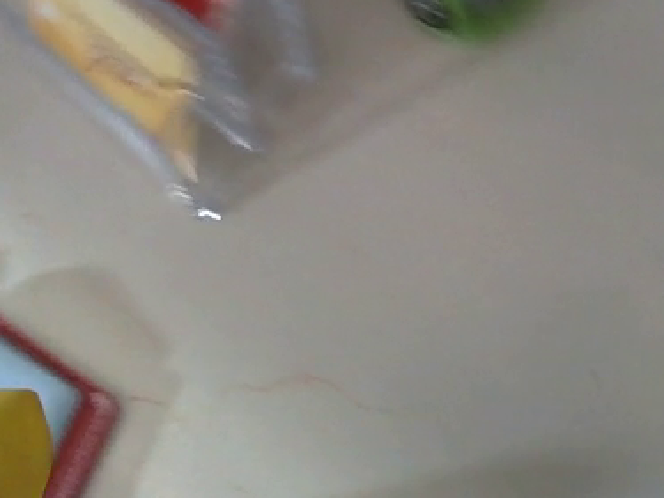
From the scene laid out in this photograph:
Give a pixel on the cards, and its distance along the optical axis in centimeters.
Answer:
(135, 20), 20.2 centimeters

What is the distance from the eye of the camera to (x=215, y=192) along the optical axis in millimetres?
238

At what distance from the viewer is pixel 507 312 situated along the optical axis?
0.660 ft

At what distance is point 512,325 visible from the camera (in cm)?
20.0

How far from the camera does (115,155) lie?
0.253 m

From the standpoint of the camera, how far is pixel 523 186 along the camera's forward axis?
0.203 metres

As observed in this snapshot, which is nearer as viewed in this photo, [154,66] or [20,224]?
[154,66]

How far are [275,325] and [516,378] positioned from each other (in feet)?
0.249

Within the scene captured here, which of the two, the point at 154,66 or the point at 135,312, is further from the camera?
the point at 135,312

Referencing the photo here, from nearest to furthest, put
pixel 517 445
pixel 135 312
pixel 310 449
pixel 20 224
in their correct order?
1. pixel 517 445
2. pixel 310 449
3. pixel 135 312
4. pixel 20 224

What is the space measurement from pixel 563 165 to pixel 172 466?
15.4 cm

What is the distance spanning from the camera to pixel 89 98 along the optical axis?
260 millimetres

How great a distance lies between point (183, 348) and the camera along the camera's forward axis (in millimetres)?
235

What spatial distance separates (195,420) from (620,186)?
149 millimetres

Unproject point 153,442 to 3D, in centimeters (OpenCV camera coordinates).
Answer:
(-5.7, 6.1, 23.5)

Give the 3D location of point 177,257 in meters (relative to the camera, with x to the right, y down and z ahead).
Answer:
(-0.051, 0.002, 0.239)

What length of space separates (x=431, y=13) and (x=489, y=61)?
2.7cm

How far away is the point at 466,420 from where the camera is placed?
0.202m
